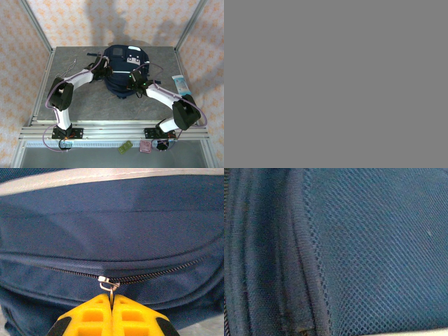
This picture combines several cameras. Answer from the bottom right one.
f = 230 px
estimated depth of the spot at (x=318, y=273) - 8.0cm.
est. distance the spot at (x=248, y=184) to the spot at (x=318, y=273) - 4.7cm.
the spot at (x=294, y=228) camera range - 8.2cm.
